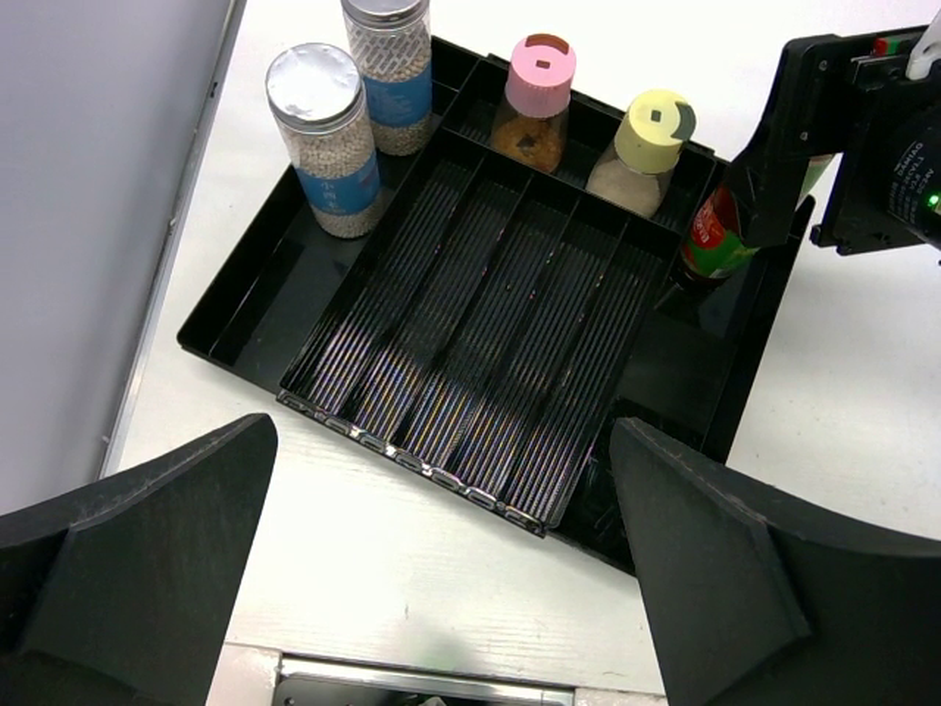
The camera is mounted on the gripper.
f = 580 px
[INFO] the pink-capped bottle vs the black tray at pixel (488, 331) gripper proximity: the black tray
